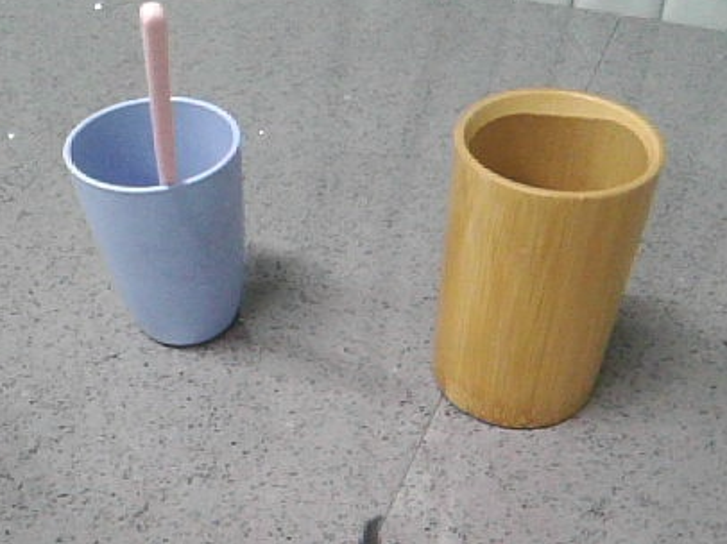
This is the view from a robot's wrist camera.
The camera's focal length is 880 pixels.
- the bamboo cylinder tip-to-tip length (centimeters): 15
- width of the bamboo cylinder (centimeters): 7
- farther one between the bamboo cylinder and the pale pink chopstick: bamboo cylinder
